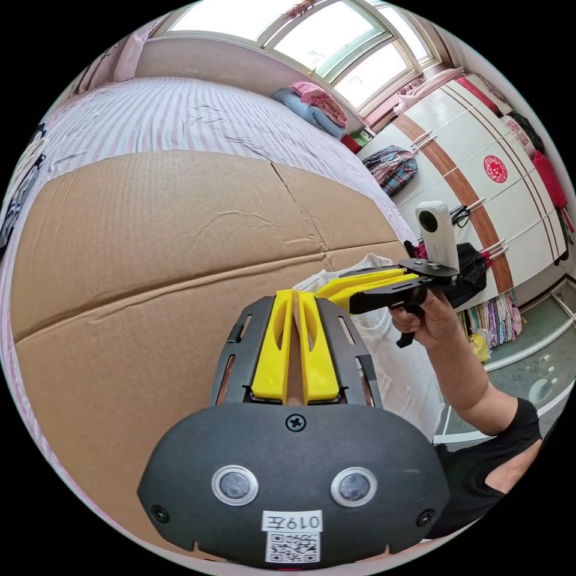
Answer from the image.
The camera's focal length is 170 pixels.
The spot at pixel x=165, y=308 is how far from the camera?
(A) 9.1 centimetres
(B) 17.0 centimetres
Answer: B
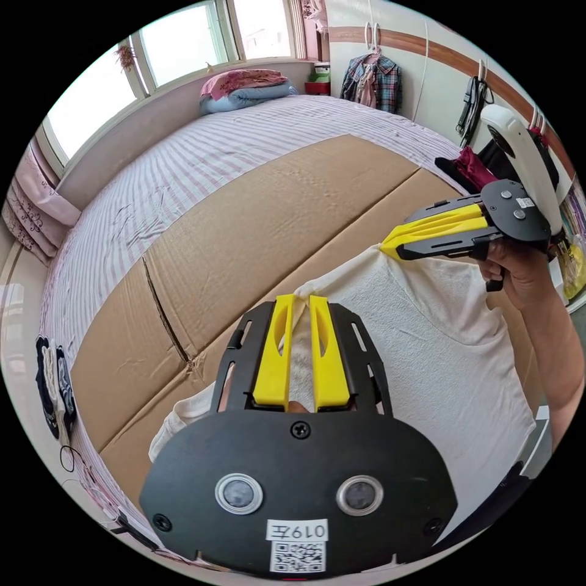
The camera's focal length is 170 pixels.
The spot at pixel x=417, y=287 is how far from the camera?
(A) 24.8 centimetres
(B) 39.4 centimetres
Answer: A
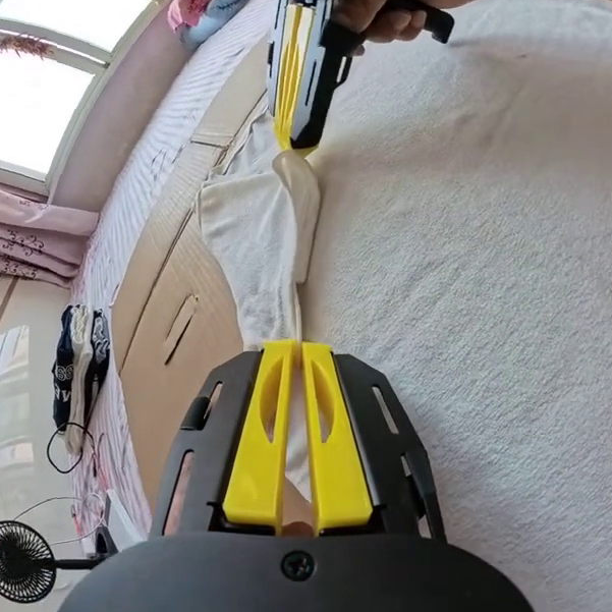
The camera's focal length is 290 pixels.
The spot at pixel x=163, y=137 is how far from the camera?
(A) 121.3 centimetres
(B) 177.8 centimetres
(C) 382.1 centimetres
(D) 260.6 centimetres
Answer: A
